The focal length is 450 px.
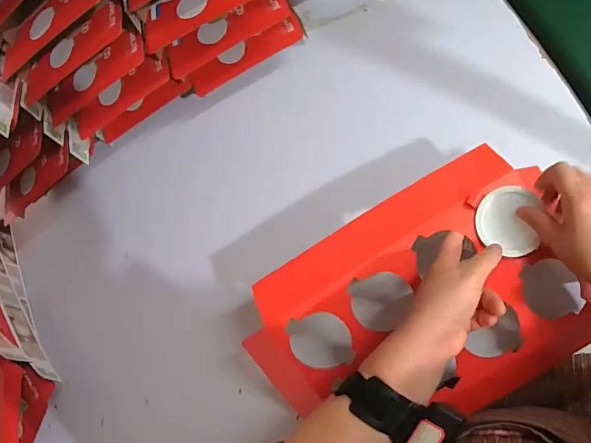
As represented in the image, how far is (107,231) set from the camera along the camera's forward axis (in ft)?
2.34

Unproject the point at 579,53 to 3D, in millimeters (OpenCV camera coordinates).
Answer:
(385, -242, 511)

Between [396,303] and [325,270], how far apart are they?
10.7 cm

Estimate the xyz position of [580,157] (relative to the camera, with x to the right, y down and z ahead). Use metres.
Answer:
(0.345, -0.081, 0.471)

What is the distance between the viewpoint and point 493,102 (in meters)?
0.54

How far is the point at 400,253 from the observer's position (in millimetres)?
443

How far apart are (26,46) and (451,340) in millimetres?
572

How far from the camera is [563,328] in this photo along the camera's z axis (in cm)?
39.4

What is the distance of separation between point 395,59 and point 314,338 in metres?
0.40

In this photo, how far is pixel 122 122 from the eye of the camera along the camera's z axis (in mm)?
706

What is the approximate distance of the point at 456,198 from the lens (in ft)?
1.47

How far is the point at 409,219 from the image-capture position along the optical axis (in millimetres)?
457

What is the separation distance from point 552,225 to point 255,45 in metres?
0.48

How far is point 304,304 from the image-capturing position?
18.16 inches

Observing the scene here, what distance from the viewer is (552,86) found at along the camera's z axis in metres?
0.51

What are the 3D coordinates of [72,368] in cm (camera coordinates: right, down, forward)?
(-37.5, 23.0, 64.6)
